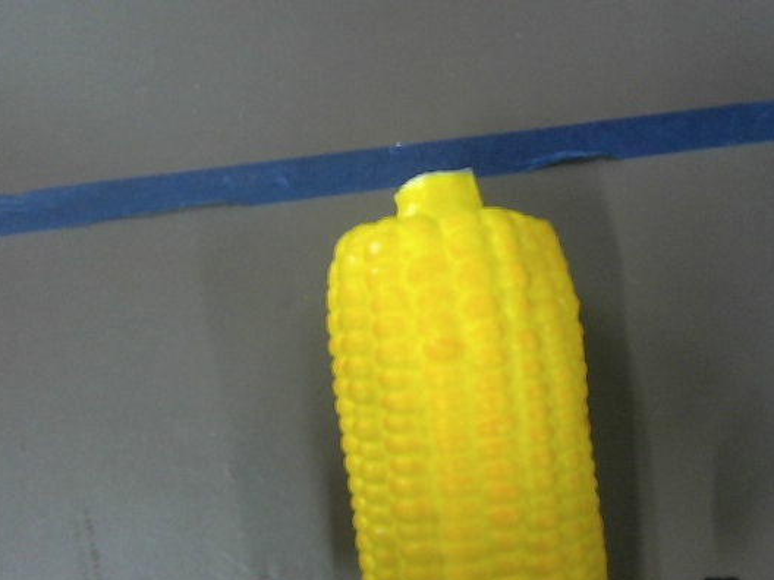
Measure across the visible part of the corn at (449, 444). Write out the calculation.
Actual size ≈ 4.6 cm
Opposite edges: (345, 455), (587, 430)
Apparent size = √((587 - 345)² + (455 - 430)²) = 243 px
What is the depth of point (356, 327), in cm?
12.1
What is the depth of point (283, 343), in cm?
16.0
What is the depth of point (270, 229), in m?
0.159
